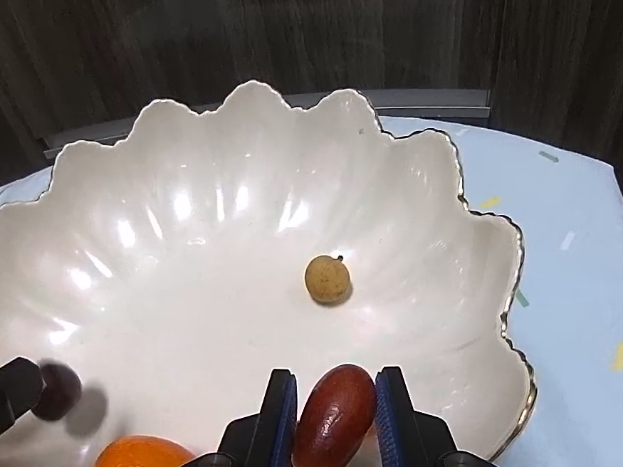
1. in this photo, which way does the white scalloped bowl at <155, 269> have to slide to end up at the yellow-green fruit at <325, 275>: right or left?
right
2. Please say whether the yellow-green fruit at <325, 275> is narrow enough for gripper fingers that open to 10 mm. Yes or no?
No
